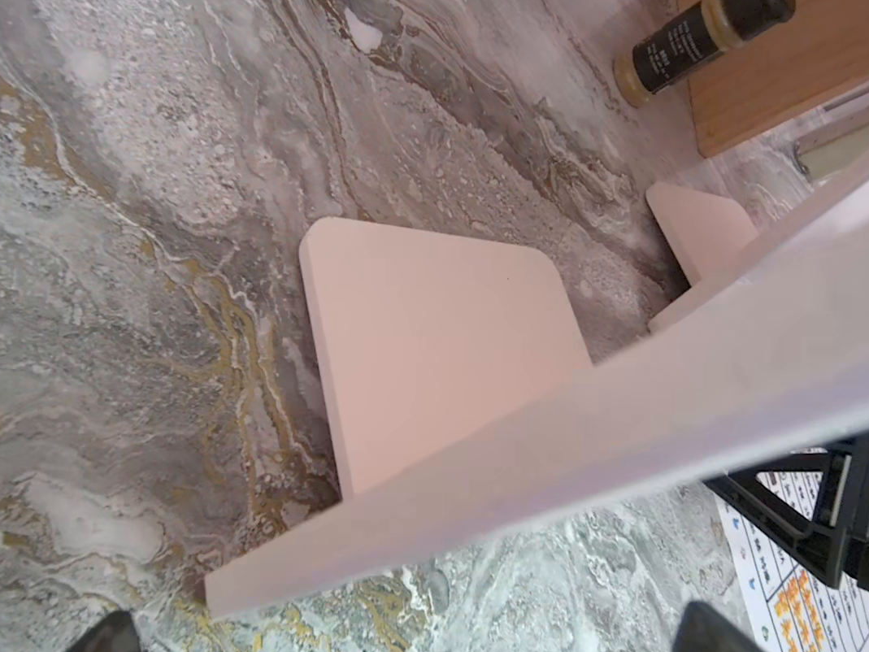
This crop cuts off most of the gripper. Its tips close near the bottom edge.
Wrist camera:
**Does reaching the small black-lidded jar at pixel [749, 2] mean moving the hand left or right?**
right

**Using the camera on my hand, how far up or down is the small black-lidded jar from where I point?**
up 100 mm

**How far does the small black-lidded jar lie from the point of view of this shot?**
331 mm

